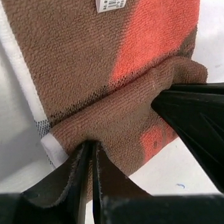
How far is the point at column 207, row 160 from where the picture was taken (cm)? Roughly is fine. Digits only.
16
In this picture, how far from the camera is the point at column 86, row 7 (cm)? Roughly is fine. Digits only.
12
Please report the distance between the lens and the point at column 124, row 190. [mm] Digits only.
77
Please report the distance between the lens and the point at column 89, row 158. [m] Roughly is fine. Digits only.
0.11
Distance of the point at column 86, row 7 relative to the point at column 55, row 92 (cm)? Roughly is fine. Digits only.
5
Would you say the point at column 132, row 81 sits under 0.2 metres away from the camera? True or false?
true
